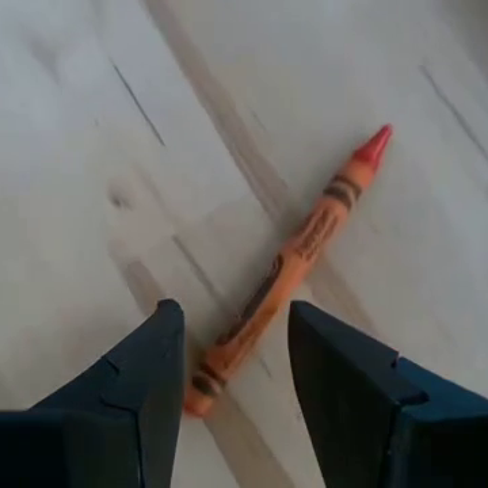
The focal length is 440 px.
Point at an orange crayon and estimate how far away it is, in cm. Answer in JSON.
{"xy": [296, 258], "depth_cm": 11.5}
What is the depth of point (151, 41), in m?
0.124
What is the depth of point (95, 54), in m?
0.125
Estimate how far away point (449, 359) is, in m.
0.117
